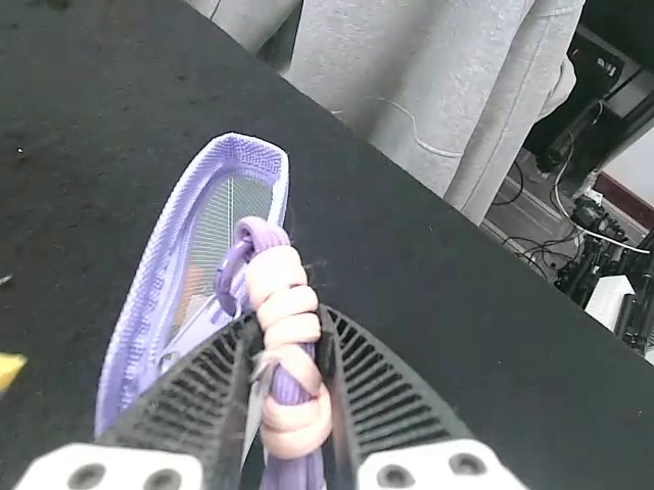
The point at x=446, y=468 is it farther from camera than the point at x=355, y=225? Format: JSON -> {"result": false}
Estimate the camera's range to the point at x=464, y=316. [centimeters] Format: JSON -> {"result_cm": 39.1}
Quick check: how far is the point at x=429, y=444 from the point at x=315, y=431, in centimeters? Format: JSON -> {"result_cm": 3.7}
Tell me how far into the scene the point at x=19, y=405 sits, measured from the camera. [centimeters] Format: JSON -> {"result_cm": 29.1}
The point at x=429, y=444 — depth, in centimeters? Format: JSON -> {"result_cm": 8.3}
